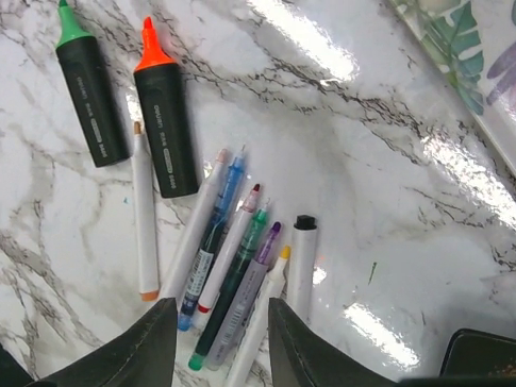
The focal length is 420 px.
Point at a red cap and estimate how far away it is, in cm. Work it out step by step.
Pixel: (154, 56)
Edge pixels: (145, 20), (155, 65)
Size in pixels = √((155 - 145)² + (65 - 20)²) = 46 px
Physical size ≈ 2.6 cm
Depth = focal length × physical size / size in pixels = 420 × 2.6 / 46 = 23.7 cm
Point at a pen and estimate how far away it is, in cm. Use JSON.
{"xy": [249, 245], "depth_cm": 24.2}
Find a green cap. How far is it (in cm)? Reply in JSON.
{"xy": [71, 32], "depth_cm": 24.2}
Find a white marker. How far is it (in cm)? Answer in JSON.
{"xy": [275, 280], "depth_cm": 24.2}
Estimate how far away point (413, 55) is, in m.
0.200
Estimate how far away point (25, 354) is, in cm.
33.5
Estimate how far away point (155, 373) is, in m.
0.106
